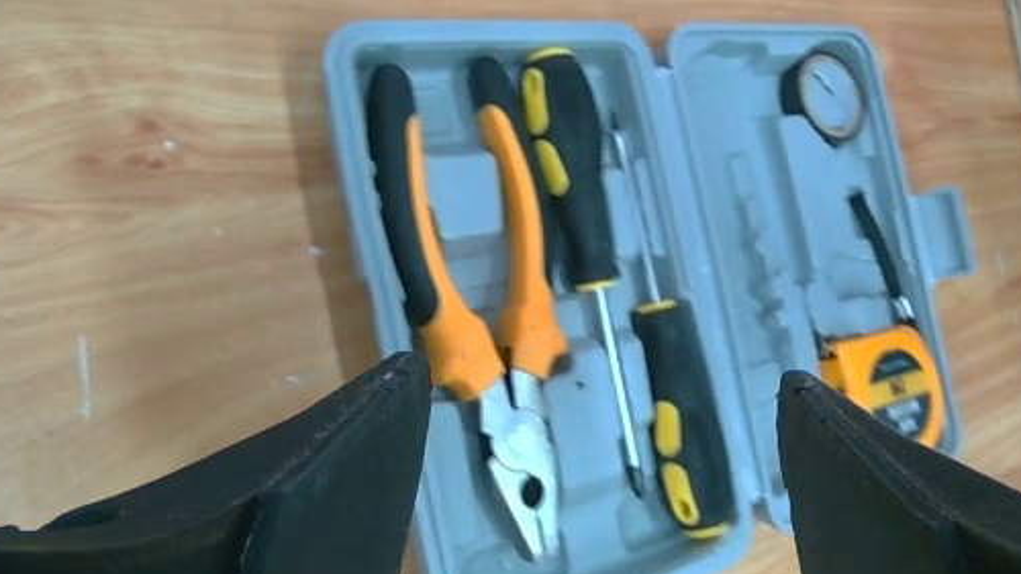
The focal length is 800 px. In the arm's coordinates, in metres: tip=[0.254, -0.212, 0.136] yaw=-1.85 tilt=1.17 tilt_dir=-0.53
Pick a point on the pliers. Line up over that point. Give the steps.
Pliers: pixel (466, 362)
Spot straight below the gripper: (404, 414)
Gap right in the picture ≈ 0.010 m
Gap up in the picture ≈ 0.015 m
Picture right, in the arm's axes = (cos(yaw), sin(yaw)) = (cos(-1.85), sin(-1.85)) = (-0.276, -0.961)
Picture up, in the arm's axes = (-sin(yaw), cos(yaw)) = (0.961, -0.276)
Move = gap right × picture right + gap up × picture up = 0.010 × (-0.276, -0.961) + 0.015 × (0.961, -0.276) = (0.012, -0.014) m
Goal = tip + move = (0.254, -0.212) + (0.012, -0.014) = (0.266, -0.226) m
Length of the move = √(0.012² + (-0.014)²) = 0.018 m
Lined up to begin with (within 0.02 m)? 0.018 < 0.02, so yes
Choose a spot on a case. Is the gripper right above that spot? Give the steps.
Case: pixel (752, 235)
Spot straight below the gripper: (404, 414)
Gap right in the picture ≈ 0.134 m
Gap up in the picture ≈ 0.079 m
Picture right, in the arm's axes = (cos(yaw), sin(yaw)) = (cos(-1.85), sin(-1.85)) = (-0.276, -0.961)
Picture up, in the arm's axes = (-sin(yaw), cos(yaw)) = (0.961, -0.276)
Move = gap right × picture right + gap up × picture up = 0.134 × (-0.276, -0.961) + 0.079 × (0.961, -0.276) = (0.039, -0.151) m
Goal = tip + move = (0.254, -0.212) + (0.039, -0.151) = (0.293, -0.363) m
Length of the move = √(0.039² + (-0.151)²) = 0.156 m
Lined up (within 0.02 m)? 0.156 ≥ 0.02, so no
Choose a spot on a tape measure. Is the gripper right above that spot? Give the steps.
Tape measure: pixel (885, 368)
Spot straight below the gripper: (404, 414)
Gap right in the picture ≈ 0.195 m
Gap up in the picture ≈ 0.029 m
Picture right, in the arm's axes = (cos(yaw), sin(yaw)) = (cos(-1.85), sin(-1.85)) = (-0.276, -0.961)
Picture up, in the arm's axes = (-sin(yaw), cos(yaw)) = (0.961, -0.276)
Move = gap right × picture right + gap up × picture up = 0.195 × (-0.276, -0.961) + 0.029 × (0.961, -0.276) = (-0.026, -0.195) m
Goal = tip + move = (0.254, -0.212) + (-0.026, -0.195) = (0.228, -0.407) m
Length of the move = √((-0.026)² + (-0.195)²) = 0.197 m
Lined up (within 0.02 m)? 0.197 ≥ 0.02, so no
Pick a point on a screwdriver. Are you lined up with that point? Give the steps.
Screwdriver: pixel (689, 450)
Spot straight below the gripper: (404, 414)
Gap right in the picture ≈ 0.093 m
Gap up in the picture ≈ -0.008 m
Picture right, in the arm's axes = (cos(yaw), sin(yaw)) = (cos(-1.85), sin(-1.85)) = (-0.276, -0.961)
Picture up, in the arm's axes = (-sin(yaw), cos(yaw)) = (0.961, -0.276)
Move = gap right × picture right + gap up × picture up = 0.093 × (-0.276, -0.961) + (-0.008) × (0.961, -0.276) = (-0.033, -0.087) m
Goal = tip + move = (0.254, -0.212) + (-0.033, -0.087) = (0.221, -0.299) m
Length of the move = √((-0.033)² + (-0.087)²) = 0.093 m
Lined up (within 0.02 m)? 0.093 ≥ 0.02, so no
